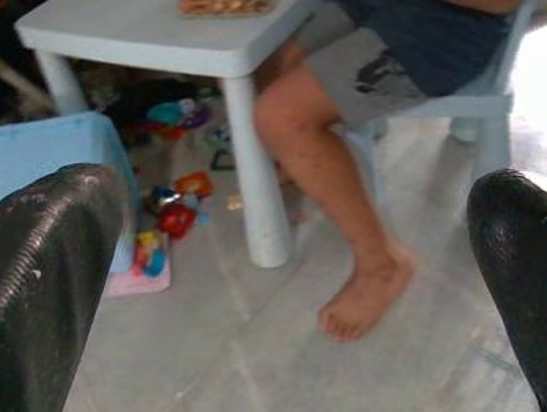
How far is the spot at pixel (x=243, y=70) located from the spot at pixel (x=141, y=341)?
[A] 518 mm
[B] 271 mm
A
I'd like the distance from the camera to the spot at pixel (x=313, y=331).
[A] 1890 mm
[B] 3669 mm
[C] 974 mm
C
What's the z-distance of the spot at pixel (x=459, y=35) from the camera?
[A] 815 mm
[B] 408 mm
A
Estimate the camera's range to the spot at pixel (x=443, y=294).
[A] 986 mm
[B] 1999 mm
[C] 486 mm
[D] 4051 mm
A
